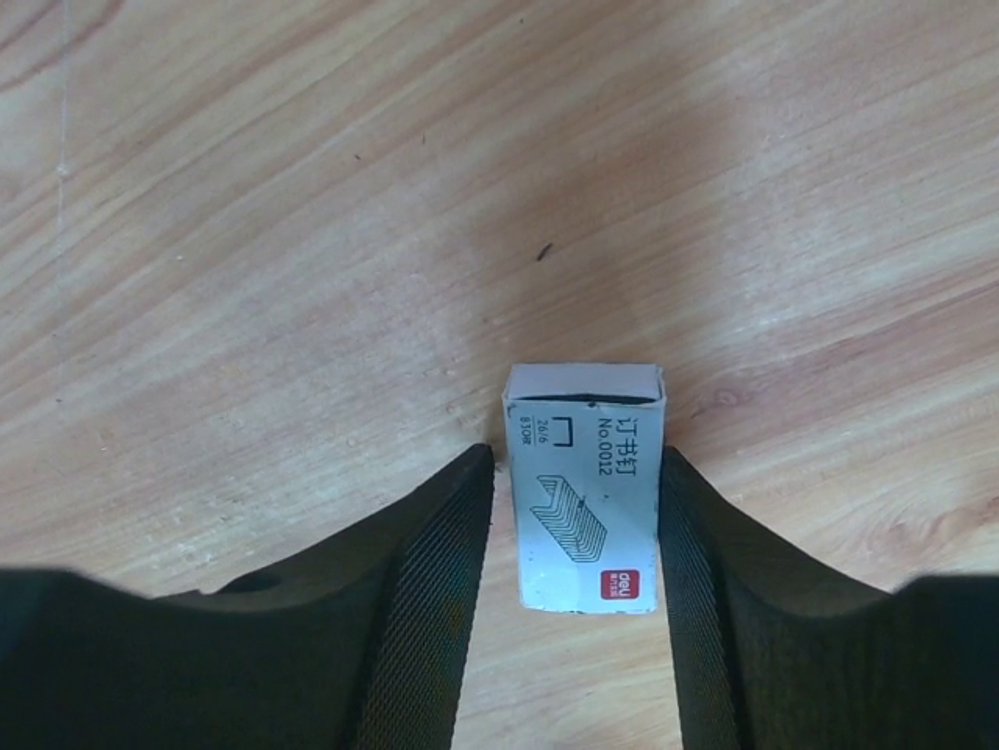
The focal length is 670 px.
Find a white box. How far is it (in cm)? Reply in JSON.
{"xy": [584, 410], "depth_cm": 12.9}
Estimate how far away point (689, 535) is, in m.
0.093
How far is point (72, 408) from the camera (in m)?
0.148
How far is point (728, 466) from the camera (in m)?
0.153
